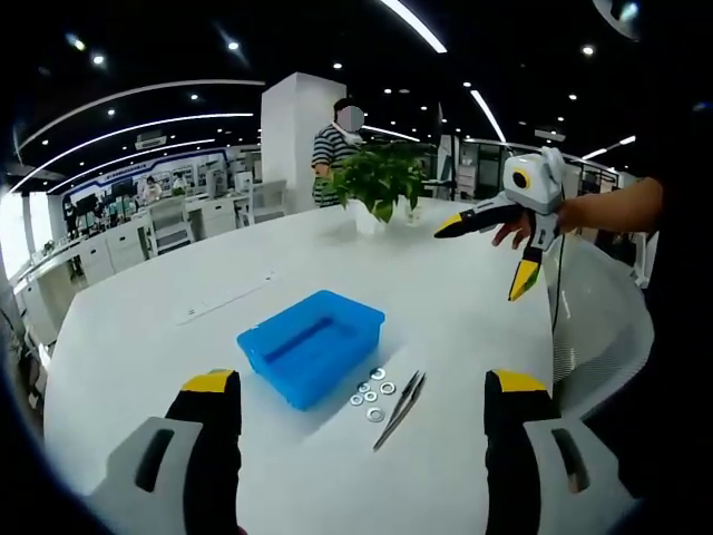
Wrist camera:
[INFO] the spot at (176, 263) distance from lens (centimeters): 62
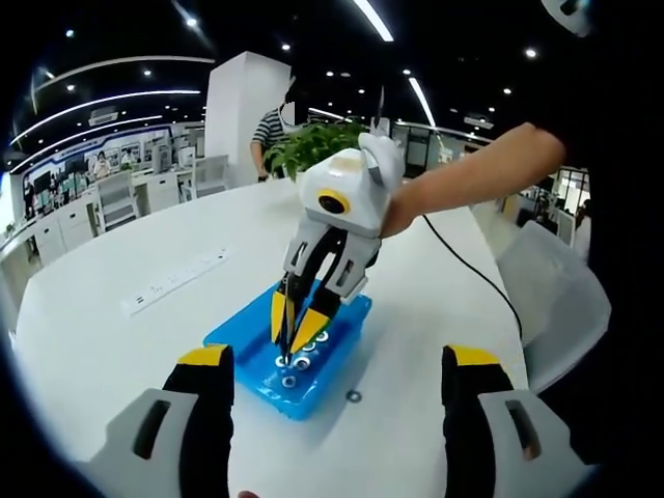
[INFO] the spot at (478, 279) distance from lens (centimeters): 42
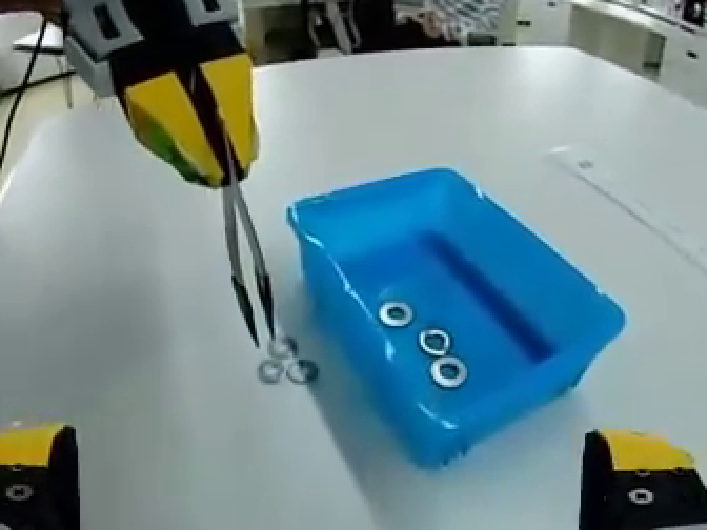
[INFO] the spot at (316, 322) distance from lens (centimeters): 26
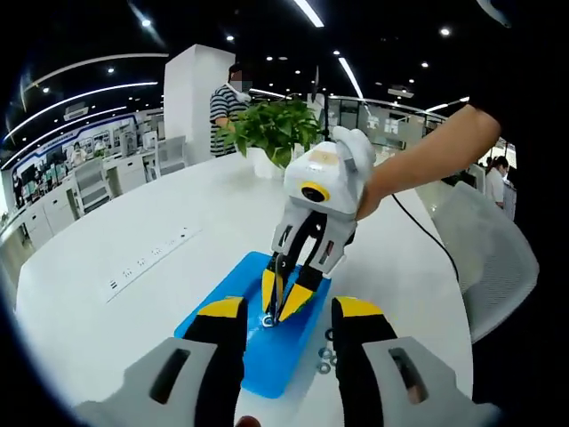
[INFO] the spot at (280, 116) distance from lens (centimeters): 58
